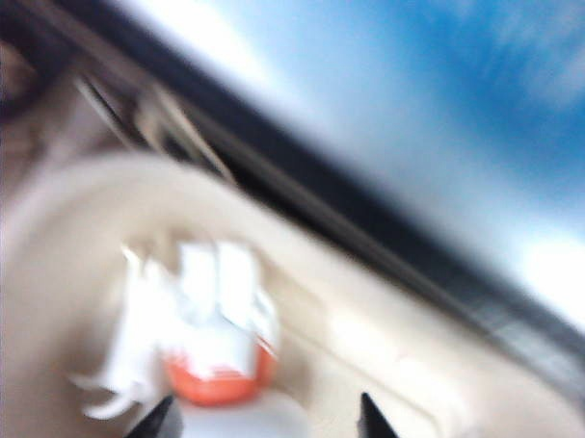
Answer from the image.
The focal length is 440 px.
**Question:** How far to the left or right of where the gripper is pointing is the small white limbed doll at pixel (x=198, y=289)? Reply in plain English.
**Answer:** Best guess: 32 millimetres to the left.

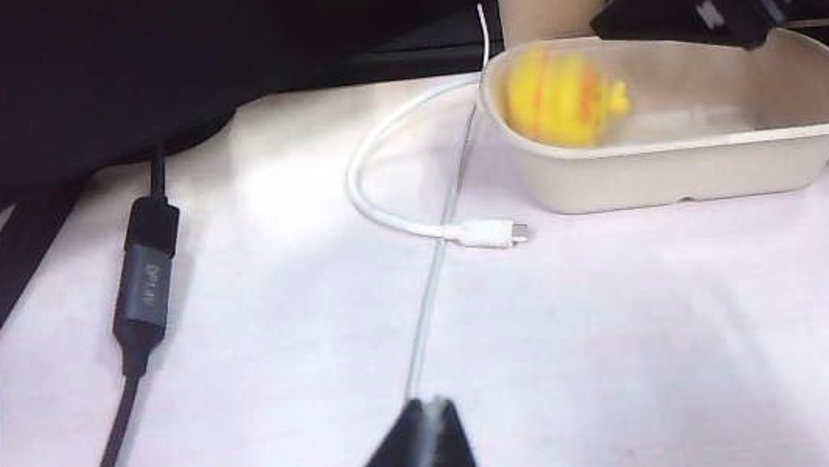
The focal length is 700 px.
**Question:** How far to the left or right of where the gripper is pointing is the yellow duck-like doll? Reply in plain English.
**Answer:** Best guess: 38 millimetres to the right.

